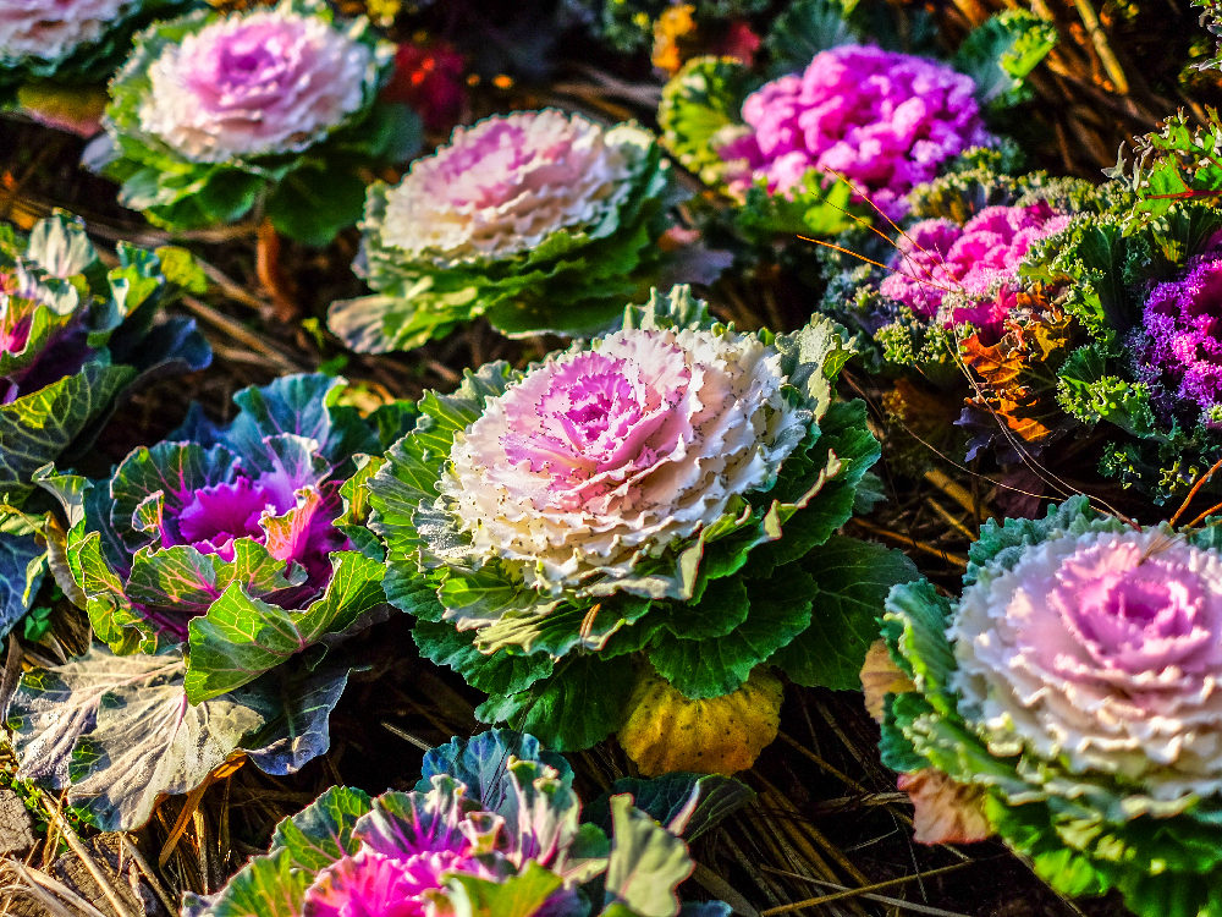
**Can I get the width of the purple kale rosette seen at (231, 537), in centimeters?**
20.3 cm, roughly.

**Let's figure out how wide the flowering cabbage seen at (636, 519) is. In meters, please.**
Approximately 0.261 m.

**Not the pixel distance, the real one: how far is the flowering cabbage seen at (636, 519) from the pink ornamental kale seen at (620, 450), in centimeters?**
Estimated: 3.6 cm.

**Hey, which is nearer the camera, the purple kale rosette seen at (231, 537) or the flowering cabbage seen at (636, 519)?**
Going with the flowering cabbage.

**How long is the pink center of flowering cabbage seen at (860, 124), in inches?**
close to 7.4 in

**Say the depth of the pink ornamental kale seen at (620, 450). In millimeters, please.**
The camera is 707 mm from the pink ornamental kale seen at (620, 450).

